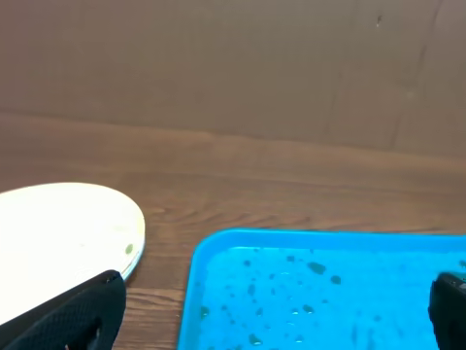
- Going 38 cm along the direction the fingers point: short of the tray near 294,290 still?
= No.
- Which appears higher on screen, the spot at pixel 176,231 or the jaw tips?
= The spot at pixel 176,231.
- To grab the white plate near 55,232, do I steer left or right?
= left
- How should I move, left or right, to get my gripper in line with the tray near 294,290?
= right
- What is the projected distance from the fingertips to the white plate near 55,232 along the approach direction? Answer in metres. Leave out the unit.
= 0.187
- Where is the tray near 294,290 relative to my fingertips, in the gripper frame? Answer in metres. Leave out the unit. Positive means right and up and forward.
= (0.016, -0.159, 0.153)
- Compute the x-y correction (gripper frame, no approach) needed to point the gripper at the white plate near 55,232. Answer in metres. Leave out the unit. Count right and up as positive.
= (-0.224, -0.118)
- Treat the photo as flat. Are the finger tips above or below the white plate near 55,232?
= Below.
